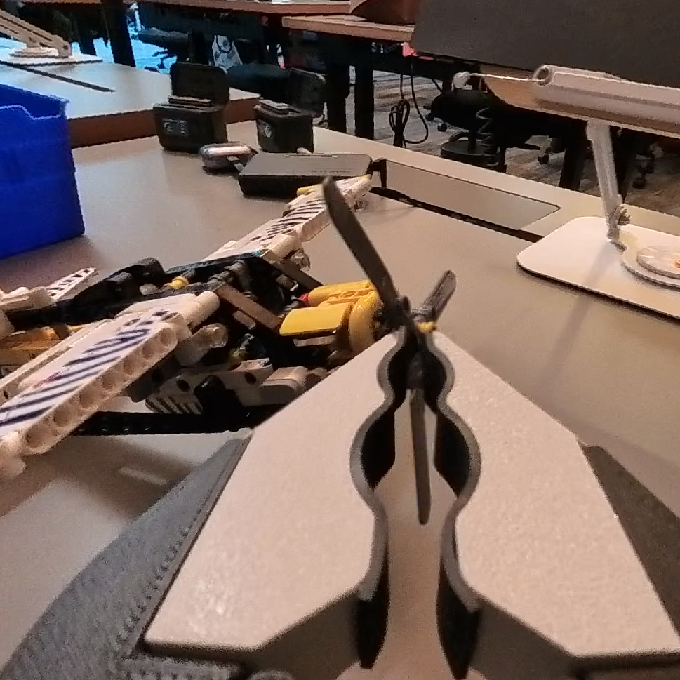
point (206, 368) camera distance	0.212 m
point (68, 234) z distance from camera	0.509 m
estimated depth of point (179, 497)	0.087 m
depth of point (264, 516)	0.081 m
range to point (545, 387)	0.313 m
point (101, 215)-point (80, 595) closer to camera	point (80, 595)
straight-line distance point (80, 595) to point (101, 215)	0.538 m
